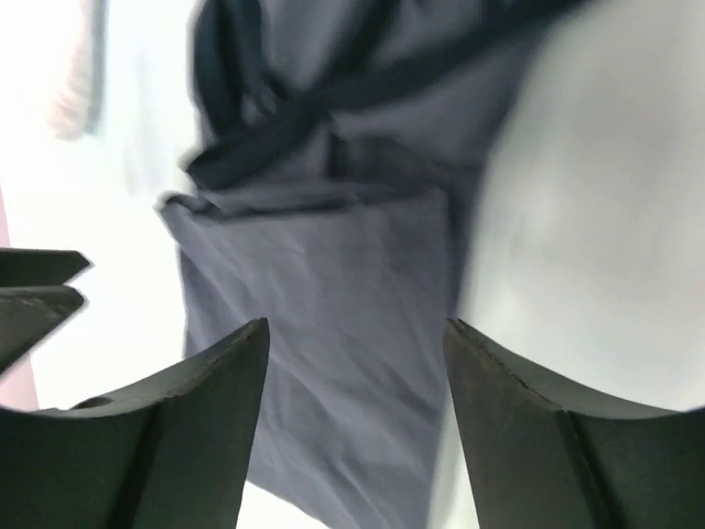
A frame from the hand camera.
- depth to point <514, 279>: 20 centimeters
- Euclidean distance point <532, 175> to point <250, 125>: 16 centimeters
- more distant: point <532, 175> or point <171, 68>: Point <171, 68>
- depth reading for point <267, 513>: 34 centimeters
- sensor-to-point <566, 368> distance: 19 centimeters
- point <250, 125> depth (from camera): 25 centimeters
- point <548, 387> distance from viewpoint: 8 centimeters
